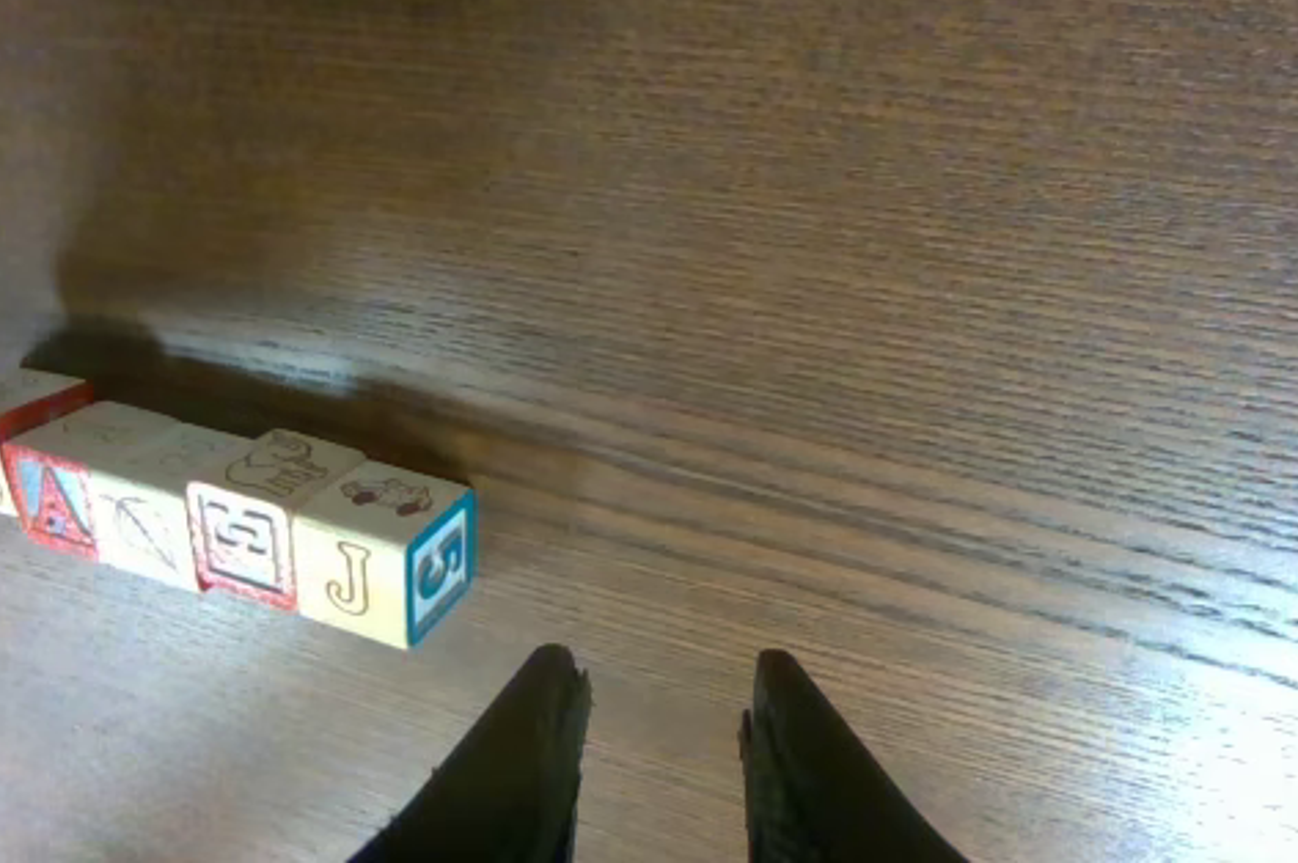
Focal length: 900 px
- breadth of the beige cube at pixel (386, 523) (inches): 1.7
